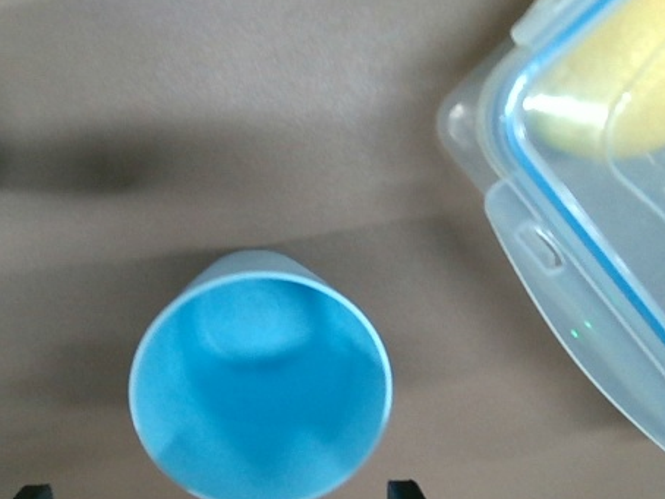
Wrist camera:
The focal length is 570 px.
Does aligning the hand with the sky-blue tapered plastic cup at (261, 382) involve moving right?
A: Yes B: No
A: Yes
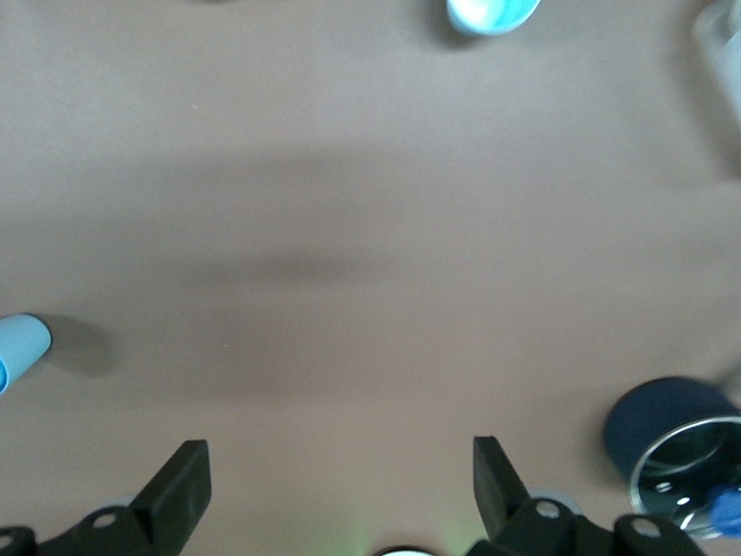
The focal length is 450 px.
Does aligning the hand with the sky-blue tapered plastic cup at (475, 17) involve moving right?
A: No B: Yes
B: Yes
